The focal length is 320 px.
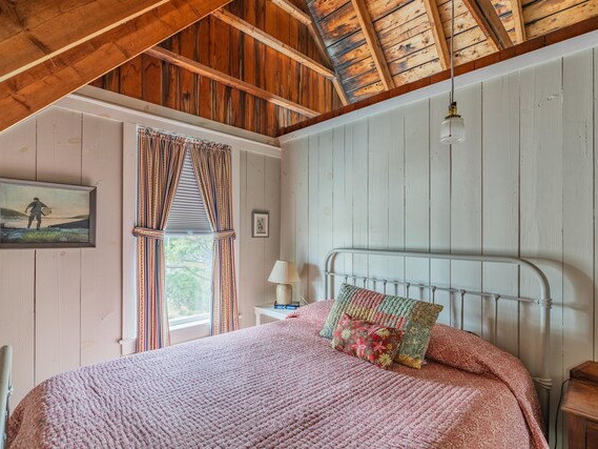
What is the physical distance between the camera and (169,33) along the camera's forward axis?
167cm

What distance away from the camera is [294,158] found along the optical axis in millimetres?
3321

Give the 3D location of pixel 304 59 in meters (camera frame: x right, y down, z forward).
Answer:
(0.05, -1.83, 3.50)

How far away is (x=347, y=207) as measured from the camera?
9.23 feet

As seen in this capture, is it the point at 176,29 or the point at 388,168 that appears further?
the point at 388,168

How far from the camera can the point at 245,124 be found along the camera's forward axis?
3.19 m

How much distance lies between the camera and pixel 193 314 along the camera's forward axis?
2824 millimetres

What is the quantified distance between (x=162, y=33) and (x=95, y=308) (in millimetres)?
1851

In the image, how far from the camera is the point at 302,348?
1.90 m

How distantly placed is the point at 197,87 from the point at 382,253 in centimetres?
217

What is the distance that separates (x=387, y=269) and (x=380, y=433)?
149 centimetres

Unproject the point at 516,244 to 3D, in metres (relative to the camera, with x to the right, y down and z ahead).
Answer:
(1.31, 0.12, 1.95)

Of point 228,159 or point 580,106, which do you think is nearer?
point 580,106

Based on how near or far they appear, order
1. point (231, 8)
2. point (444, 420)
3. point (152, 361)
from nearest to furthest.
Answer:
point (444, 420)
point (152, 361)
point (231, 8)

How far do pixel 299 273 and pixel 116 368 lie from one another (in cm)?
189

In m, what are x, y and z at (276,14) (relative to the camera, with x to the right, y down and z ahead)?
(-0.23, -2.19, 3.28)

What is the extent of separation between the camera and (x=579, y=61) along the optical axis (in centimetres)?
178

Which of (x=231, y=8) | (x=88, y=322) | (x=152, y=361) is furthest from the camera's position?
(x=231, y=8)

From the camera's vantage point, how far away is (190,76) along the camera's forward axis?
2773mm

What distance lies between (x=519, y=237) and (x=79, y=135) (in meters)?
2.94

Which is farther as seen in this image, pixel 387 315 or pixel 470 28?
pixel 470 28

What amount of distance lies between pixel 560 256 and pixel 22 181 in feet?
10.4

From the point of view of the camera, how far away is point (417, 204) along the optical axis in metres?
2.37
